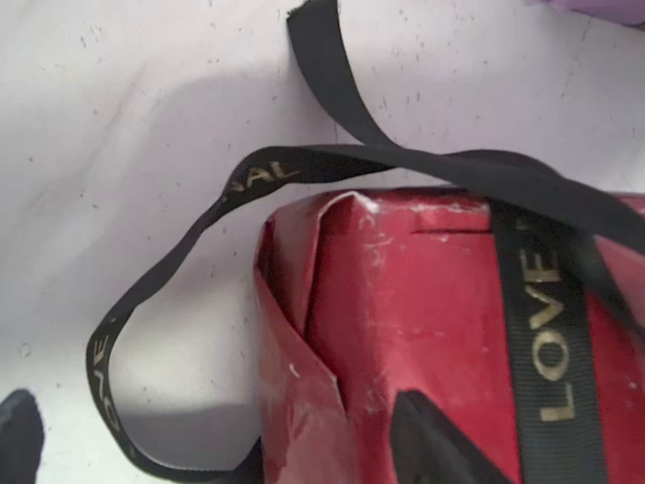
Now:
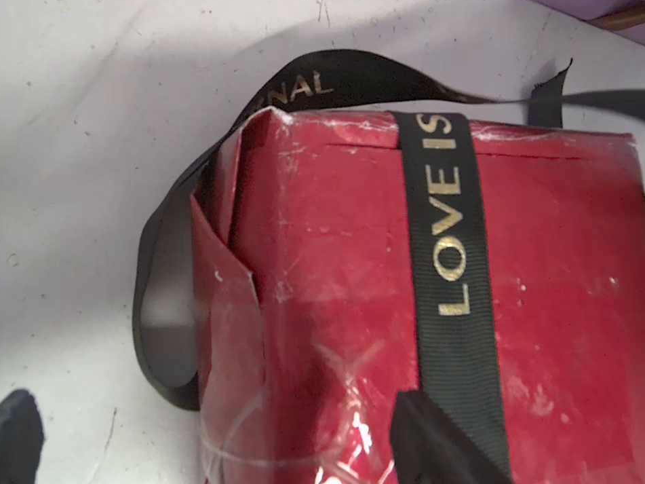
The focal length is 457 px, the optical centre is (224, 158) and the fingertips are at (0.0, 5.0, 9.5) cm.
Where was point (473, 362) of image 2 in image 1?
[580, 473]
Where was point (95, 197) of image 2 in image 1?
[106, 274]
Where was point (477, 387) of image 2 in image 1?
out of view
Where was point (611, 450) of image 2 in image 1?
out of view
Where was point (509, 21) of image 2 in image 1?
[544, 35]
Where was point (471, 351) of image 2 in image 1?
[578, 460]
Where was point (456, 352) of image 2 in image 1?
[562, 463]
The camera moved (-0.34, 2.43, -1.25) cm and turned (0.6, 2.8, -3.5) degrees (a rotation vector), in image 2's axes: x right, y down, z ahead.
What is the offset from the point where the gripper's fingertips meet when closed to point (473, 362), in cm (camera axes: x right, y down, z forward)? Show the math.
Same point in image 1: (580, 473)
Lens distortion: small
With the camera's turn undone = (580, 473) rotated by (-0.6, -2.8, 3.5) degrees = (529, 489)
Parallax in y = 489 - 362 = 127 px
Pixels from centre = 489 - 158 = 331 px
Depth = (focal length · move down - pixels from centre · move ahead) / parallax = (457 · 2.43 - 331 · (-1.25)) / 127 = (1110.51 - (-413.75)) / 127 = 1524.26 / 127 = 12.0 cm
Right of the camera ≈ 6.6 cm
Down from the camera ≈ 5.0 cm
Offset = (right, down, depth) - fingertips = (6.6, 5.0, 12.0) - (0.0, 5.0, 9.5) = (6.6, 0.0, 2.5) cm
Between the fingers? no
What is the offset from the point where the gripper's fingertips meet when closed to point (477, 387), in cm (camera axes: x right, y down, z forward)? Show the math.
Same point in image 1: out of view, so can't triangulate
Depth by eye ≈ 12.1 cm
Right of the camera ≈ 6.7 cm
Down from the camera ≈ 5.7 cm
Offset = (right, down, depth) - fingertips = (6.7, 5.7, 12.1) - (0.0, 5.0, 9.5) = (6.7, 0.7, 2.6) cm
Between the fingers? no
